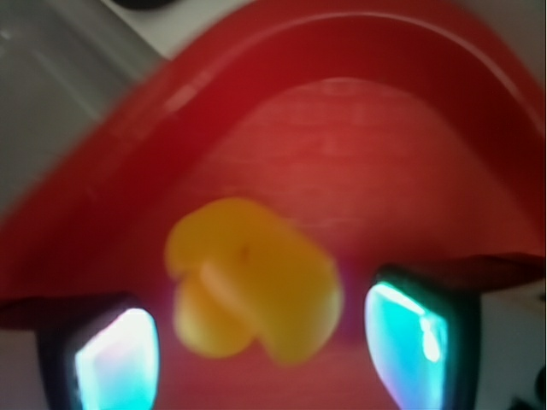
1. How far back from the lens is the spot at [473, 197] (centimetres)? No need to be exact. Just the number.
8
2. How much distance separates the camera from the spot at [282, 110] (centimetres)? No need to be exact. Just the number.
8
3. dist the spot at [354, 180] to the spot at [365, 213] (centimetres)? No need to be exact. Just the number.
1
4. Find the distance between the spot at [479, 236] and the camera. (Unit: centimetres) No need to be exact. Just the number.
8
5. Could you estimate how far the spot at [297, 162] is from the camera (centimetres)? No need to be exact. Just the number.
8
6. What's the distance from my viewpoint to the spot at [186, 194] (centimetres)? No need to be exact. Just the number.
8
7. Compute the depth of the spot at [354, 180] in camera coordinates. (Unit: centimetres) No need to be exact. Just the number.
8
